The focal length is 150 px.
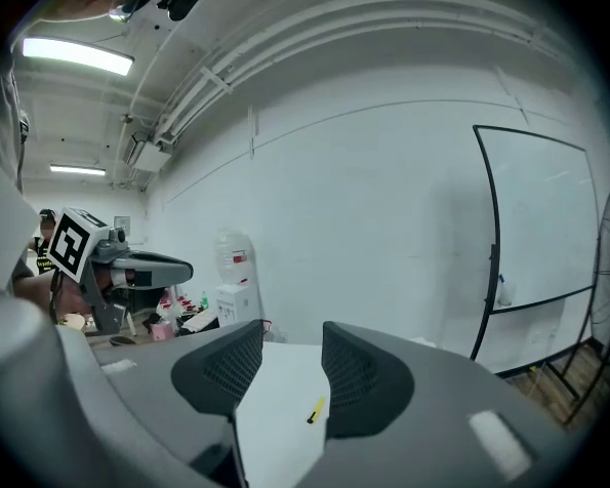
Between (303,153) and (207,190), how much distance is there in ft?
4.264

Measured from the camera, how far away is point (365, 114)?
2.903ft

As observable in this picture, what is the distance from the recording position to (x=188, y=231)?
6.196 feet

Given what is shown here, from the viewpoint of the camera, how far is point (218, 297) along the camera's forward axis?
1202 millimetres

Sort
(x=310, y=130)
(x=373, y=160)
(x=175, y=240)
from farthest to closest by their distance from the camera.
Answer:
(x=175, y=240)
(x=310, y=130)
(x=373, y=160)

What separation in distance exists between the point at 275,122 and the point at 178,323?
2.149m

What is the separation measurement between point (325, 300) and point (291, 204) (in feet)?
2.486

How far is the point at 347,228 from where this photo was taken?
993 mm

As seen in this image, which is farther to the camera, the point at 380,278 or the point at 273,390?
the point at 380,278

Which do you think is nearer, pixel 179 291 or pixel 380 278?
pixel 380 278

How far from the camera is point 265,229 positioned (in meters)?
1.275

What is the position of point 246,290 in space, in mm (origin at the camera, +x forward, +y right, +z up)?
(1231, -495, -397)

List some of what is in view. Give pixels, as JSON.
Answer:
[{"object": "knife", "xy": [316, 409]}]

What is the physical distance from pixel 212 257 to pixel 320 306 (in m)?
1.340

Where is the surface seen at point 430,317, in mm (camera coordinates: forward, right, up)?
(767, 784, -449)

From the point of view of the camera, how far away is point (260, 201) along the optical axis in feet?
4.219

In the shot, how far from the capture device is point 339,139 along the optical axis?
978mm

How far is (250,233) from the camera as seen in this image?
1.349 m
